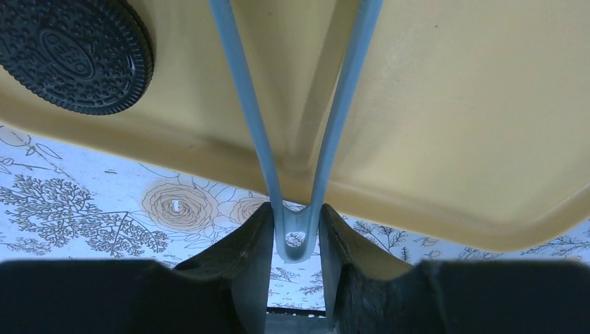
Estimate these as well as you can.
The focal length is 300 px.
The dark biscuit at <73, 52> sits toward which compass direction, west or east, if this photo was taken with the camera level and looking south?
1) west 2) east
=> 2) east
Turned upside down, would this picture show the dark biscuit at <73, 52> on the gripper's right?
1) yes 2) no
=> 1) yes
